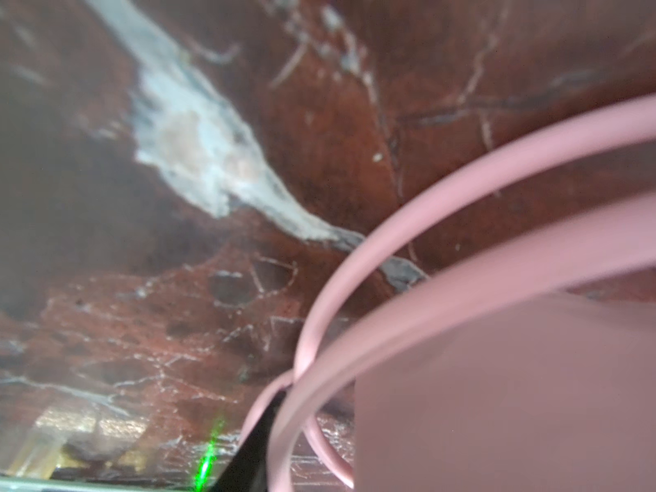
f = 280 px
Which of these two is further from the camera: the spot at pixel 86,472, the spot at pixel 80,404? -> the spot at pixel 86,472
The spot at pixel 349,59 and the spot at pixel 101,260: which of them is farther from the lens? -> the spot at pixel 101,260
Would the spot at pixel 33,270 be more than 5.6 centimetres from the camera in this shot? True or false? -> true
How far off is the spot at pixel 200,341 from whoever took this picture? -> 9.0 centimetres
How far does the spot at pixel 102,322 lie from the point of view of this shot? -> 8.6 centimetres
